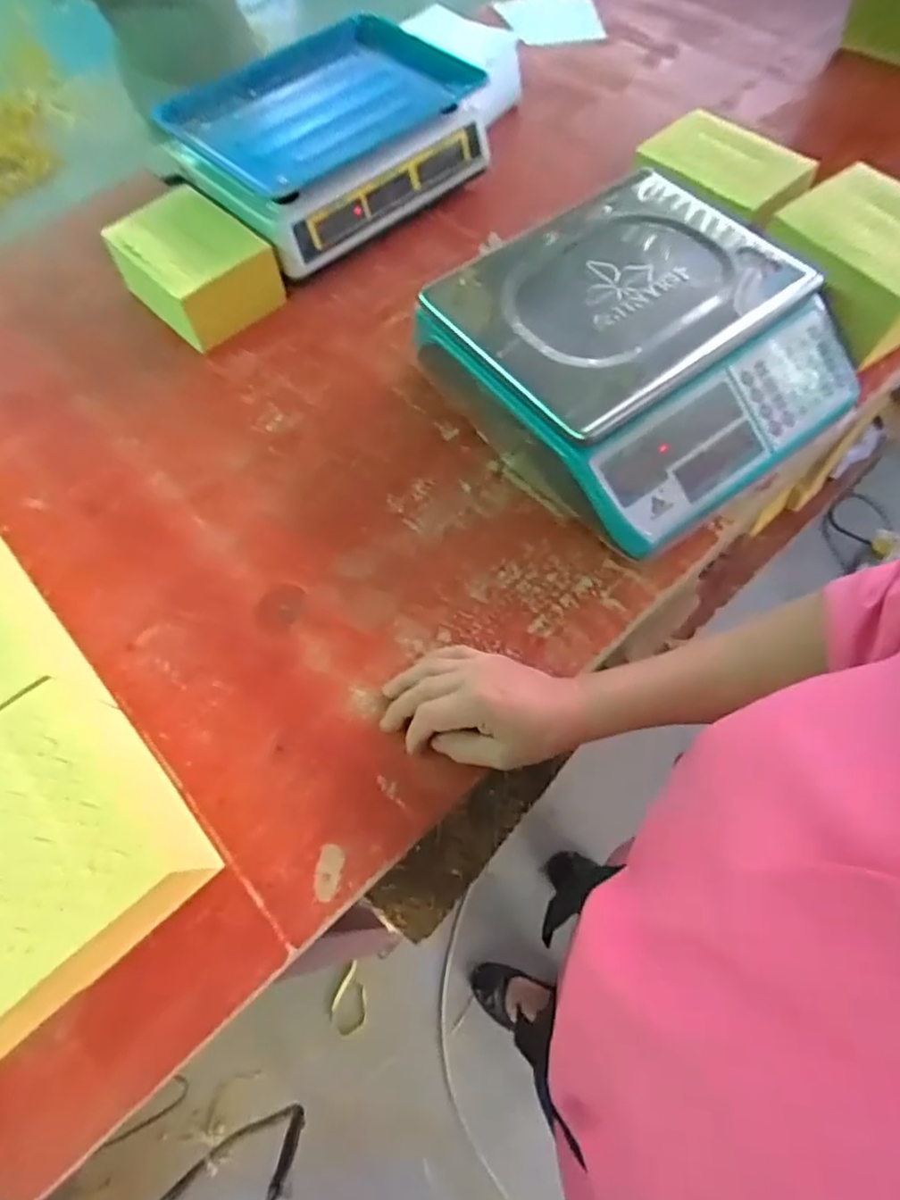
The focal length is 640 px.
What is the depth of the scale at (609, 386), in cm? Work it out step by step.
Endpoints: (512, 472), (795, 257)
Physical size: about 34.6 cm
Apparent size = sqrt((795 - 512)^2 + (472 - 257)^2) = 355 px
Depth = focal length * physical size / apparent size = 640 * 34.6 / 355 = 62.4 cm
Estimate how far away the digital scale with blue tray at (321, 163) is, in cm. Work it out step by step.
Endpoints: (214, 200), (480, 68)
Physical size: about 36.2 cm
Apparent size = sqrt((480 - 214)^2 + (200 - 68)^2) = 297 px
Depth = focal length * physical size / apparent size = 640 * 36.2 / 297 = 78.0 cm
